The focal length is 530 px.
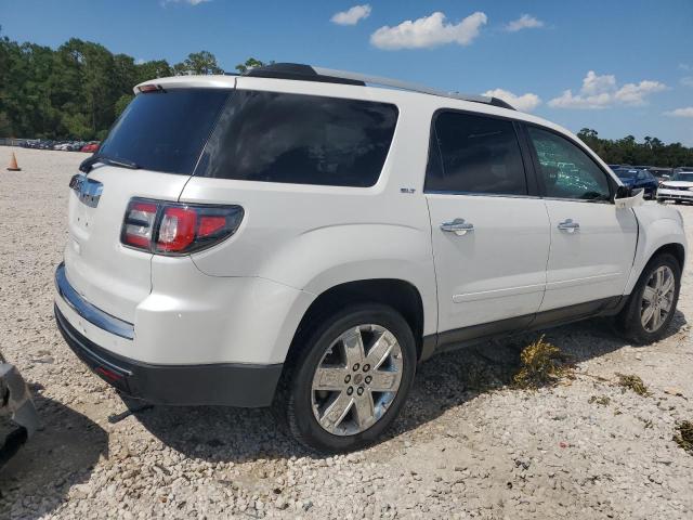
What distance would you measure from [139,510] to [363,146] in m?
2.00

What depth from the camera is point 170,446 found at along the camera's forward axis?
280 cm

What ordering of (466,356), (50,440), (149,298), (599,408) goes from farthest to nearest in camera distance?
1. (466,356)
2. (599,408)
3. (50,440)
4. (149,298)

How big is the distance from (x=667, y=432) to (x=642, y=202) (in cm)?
193

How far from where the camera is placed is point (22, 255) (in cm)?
645

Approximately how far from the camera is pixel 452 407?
3416 millimetres

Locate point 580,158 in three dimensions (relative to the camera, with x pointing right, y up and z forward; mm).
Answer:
(1767, 763, 4004)

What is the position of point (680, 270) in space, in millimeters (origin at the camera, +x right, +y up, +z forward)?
(3049, -94, 4848)

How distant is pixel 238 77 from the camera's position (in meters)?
2.49

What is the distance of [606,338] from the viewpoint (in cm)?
485

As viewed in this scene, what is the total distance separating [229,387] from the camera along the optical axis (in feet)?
7.91

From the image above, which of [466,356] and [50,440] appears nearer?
[50,440]

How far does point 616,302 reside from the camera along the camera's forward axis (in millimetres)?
4312

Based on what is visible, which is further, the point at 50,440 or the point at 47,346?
the point at 47,346

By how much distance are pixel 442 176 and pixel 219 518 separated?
2.06 meters

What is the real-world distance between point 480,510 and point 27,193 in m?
13.9

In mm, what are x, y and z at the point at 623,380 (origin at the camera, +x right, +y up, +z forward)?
(2048, -894, 3932)

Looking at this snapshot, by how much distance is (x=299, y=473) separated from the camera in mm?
2676

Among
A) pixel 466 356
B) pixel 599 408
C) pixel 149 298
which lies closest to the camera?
pixel 149 298

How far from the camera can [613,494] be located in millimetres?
2684

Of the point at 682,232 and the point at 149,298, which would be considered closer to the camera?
the point at 149,298

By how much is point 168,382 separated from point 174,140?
1.10 m

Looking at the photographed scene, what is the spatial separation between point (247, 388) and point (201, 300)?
48 cm
